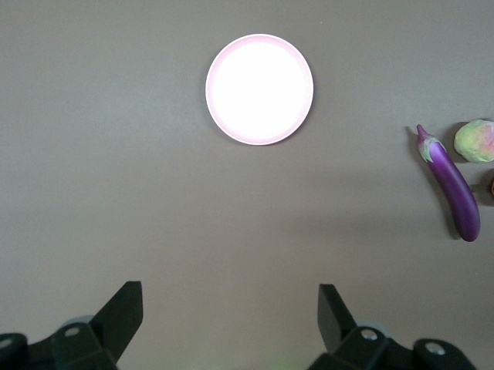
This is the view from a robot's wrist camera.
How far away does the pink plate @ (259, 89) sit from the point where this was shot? Roughly 0.566 meters
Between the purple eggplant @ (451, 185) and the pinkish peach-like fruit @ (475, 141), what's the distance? Roughly 0.085 meters
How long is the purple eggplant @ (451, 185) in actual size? Roughly 0.228 meters
